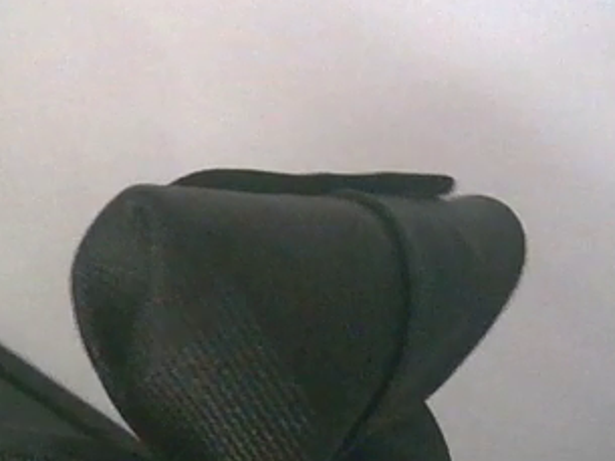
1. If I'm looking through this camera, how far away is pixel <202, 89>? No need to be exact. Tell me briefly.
Maybe 48 cm.
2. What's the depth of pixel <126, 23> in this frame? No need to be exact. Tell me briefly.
It's about 47 cm away.
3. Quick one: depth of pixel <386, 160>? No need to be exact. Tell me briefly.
I'd say 47 cm.
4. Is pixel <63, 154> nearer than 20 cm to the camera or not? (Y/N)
N
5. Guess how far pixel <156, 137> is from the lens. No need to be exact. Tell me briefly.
The depth is 50 cm.
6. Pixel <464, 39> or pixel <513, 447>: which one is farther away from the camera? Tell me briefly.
Pixel <513, 447>, by depth.
